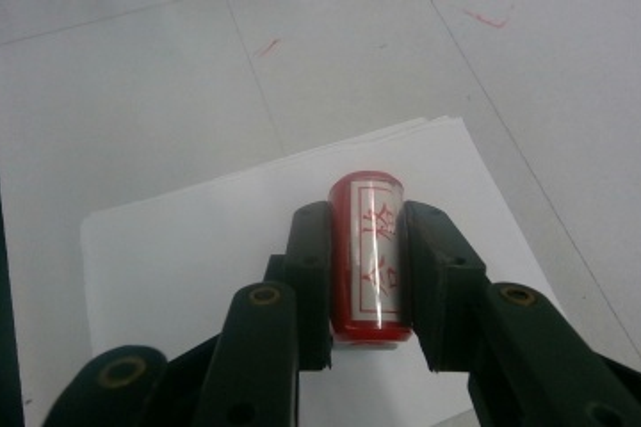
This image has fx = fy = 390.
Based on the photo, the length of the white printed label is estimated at 35mm.
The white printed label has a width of 11mm.
